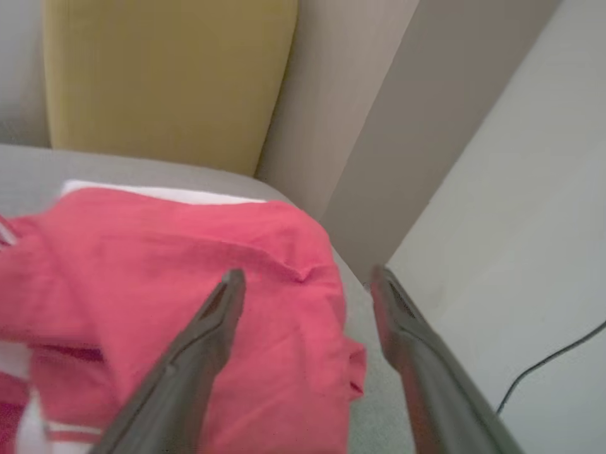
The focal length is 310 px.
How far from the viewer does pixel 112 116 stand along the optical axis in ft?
1.373

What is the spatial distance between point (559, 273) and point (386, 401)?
0.372m

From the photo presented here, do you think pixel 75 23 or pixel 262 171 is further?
pixel 262 171

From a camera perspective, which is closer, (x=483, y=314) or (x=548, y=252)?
(x=548, y=252)

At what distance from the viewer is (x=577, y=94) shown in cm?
41.4

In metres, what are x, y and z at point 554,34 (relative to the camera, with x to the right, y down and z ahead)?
(0.350, -0.269, 0.436)

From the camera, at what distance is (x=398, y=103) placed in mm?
414

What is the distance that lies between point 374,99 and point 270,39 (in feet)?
0.587

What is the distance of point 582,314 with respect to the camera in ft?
1.330

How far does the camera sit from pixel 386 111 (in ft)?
1.358

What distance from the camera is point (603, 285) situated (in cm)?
38.9

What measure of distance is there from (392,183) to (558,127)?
0.770 feet

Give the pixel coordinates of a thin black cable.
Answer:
[595,331]

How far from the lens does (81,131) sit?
0.425 m

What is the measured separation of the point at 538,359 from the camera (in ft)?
1.461

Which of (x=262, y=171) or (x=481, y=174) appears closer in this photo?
(x=481, y=174)

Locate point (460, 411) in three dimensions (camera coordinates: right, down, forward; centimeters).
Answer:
(3.1, 3.7, 5.8)

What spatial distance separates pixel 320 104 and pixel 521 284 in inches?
16.17
